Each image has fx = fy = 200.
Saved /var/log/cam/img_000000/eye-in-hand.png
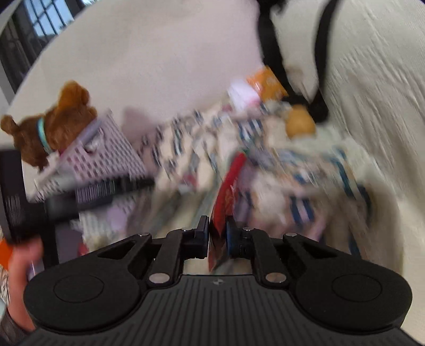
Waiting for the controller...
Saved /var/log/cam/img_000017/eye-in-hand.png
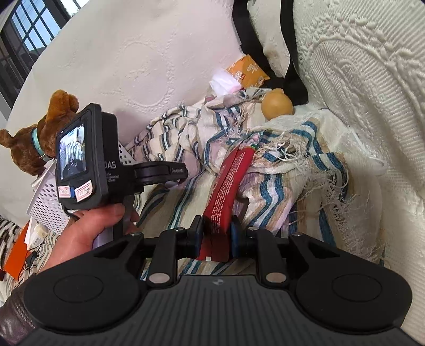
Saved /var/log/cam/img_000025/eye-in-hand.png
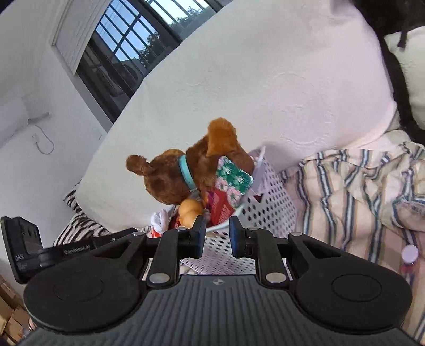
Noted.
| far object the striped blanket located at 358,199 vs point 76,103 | point 76,103 |
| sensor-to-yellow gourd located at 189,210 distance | 32.0 centimetres |
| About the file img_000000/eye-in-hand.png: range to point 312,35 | 20.2 centimetres |
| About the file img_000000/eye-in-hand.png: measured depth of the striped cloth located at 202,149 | 34.3 centimetres |
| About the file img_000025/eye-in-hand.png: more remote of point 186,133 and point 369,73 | point 186,133 |
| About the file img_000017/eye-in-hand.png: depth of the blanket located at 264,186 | 15.3 centimetres |
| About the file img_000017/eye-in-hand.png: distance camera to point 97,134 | 14.7 centimetres |
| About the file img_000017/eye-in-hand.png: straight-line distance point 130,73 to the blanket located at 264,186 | 45.1 centimetres |
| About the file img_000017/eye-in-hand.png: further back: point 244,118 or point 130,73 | point 130,73 |
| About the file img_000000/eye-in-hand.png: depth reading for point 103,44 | 37.4 centimetres |
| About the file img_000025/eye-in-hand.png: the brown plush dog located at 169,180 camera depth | 34.1 centimetres |
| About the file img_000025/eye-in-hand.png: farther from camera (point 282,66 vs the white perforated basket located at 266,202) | point 282,66 |
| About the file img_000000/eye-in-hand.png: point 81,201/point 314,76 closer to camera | point 81,201 |
